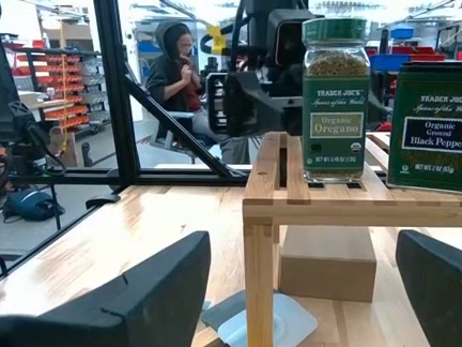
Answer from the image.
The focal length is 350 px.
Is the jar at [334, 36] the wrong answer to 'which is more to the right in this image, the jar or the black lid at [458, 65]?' yes
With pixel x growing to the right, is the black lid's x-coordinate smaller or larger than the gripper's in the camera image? larger
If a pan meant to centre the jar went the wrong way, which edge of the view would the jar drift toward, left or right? right
